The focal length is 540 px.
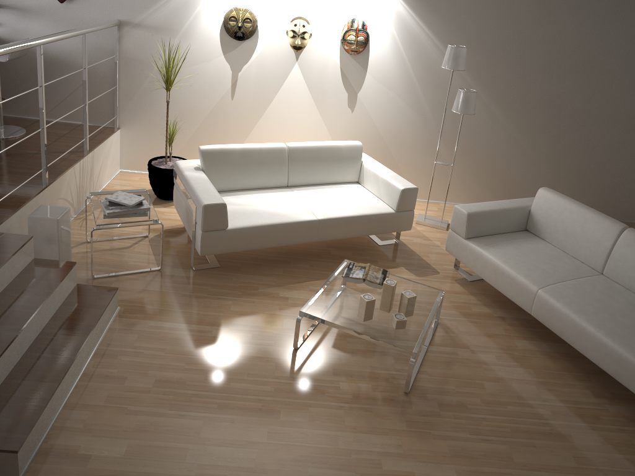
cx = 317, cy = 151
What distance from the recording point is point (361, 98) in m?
5.32

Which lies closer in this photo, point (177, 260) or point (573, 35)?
point (177, 260)

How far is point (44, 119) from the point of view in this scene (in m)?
3.79

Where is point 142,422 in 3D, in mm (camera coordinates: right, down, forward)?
(-826, 1284, 2569)

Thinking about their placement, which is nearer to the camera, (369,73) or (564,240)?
(564,240)

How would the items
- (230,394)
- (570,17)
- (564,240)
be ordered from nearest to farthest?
(230,394) → (564,240) → (570,17)

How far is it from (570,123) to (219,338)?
406 centimetres

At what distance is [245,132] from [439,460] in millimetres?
3542

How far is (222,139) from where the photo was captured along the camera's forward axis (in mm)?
5433

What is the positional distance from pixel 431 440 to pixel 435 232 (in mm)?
2461

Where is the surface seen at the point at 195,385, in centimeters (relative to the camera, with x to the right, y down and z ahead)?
(-63, 122, 283)

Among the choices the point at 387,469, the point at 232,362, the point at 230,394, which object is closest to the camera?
the point at 387,469

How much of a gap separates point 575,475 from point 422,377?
0.85 m

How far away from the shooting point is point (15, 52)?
15.0ft

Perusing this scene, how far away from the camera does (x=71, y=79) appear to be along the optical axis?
17.2ft

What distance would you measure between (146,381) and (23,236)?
115 cm

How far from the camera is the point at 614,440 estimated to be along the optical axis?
9.18 feet

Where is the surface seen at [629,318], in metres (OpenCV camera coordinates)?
(1.83, 0.98, 3.18)

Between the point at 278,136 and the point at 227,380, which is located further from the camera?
the point at 278,136

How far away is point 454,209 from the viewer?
13.4 feet

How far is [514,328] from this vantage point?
12.0 ft

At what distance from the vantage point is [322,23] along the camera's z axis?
16.7 ft

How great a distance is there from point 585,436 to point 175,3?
4.51 meters
